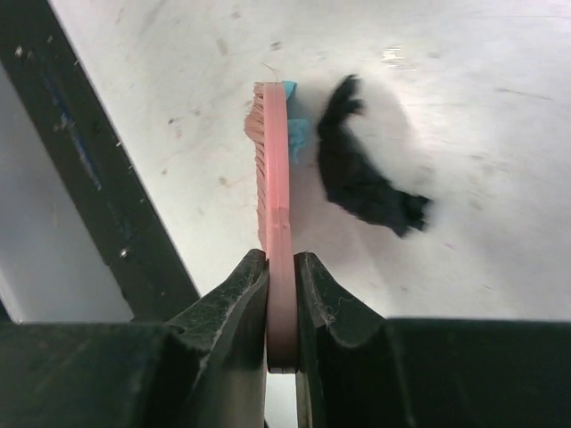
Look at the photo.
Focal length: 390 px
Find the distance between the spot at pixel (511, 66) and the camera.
about 173 mm
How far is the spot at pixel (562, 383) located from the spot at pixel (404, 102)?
about 194 mm
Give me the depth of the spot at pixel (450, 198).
about 206 mm
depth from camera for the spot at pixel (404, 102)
about 205 mm
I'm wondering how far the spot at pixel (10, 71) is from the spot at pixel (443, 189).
about 487 mm
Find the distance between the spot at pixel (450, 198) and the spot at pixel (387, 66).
about 78 mm
